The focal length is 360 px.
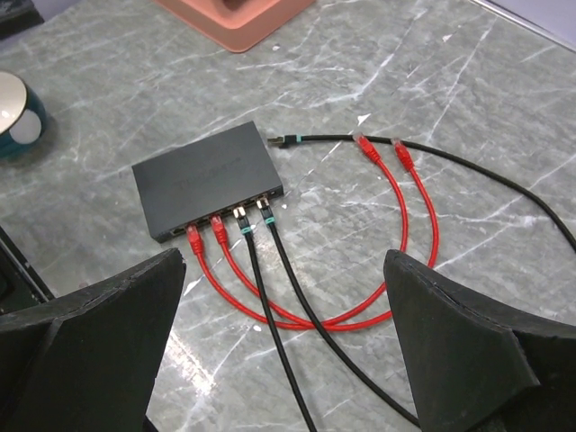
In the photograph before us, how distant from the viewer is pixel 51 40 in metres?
0.550

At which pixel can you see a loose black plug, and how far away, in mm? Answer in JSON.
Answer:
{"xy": [283, 139], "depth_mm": 448}

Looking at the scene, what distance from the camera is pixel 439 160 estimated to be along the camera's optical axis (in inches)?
17.32

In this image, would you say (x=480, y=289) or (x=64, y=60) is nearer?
(x=480, y=289)

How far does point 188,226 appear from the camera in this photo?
0.400 m

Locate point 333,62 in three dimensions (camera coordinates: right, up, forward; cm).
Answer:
(5.6, 21.8, 50.7)

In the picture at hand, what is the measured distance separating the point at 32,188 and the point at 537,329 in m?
0.543

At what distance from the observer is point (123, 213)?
430mm

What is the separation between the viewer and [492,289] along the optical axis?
377 mm

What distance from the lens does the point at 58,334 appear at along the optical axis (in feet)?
0.236

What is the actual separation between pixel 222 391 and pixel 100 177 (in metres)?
0.302

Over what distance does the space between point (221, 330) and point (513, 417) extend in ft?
1.114

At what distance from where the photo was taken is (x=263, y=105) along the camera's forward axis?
19.00 inches

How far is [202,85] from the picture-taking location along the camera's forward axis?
50.1cm

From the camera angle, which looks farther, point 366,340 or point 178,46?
point 178,46

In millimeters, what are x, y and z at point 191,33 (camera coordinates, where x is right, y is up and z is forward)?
(-159, 278, 541)

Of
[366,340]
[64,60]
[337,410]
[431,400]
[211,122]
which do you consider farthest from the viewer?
[64,60]
